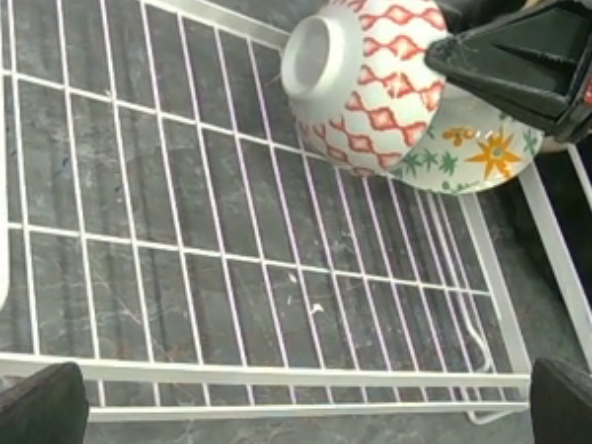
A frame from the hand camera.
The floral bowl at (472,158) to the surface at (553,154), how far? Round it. 19 cm
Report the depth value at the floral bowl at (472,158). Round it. 51 cm
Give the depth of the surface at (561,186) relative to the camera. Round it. 66 cm
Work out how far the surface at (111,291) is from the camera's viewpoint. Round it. 40 cm
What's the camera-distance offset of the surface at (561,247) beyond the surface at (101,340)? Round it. 18 cm
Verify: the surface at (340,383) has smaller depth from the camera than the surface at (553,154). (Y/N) Y
